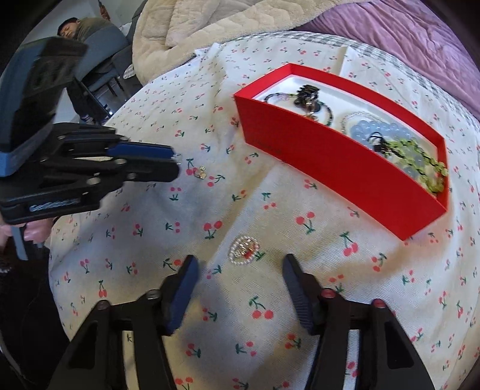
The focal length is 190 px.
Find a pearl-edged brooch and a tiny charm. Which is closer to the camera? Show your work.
Pearl-edged brooch: pixel (244, 249), depth ≈ 12.6 cm
Tiny charm: pixel (200, 173), depth ≈ 16.3 cm
Compare the depths: 12.6 < 16.3
Closer to the camera: pearl-edged brooch
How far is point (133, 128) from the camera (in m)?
0.253
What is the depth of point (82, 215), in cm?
17.6
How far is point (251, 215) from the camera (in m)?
0.135
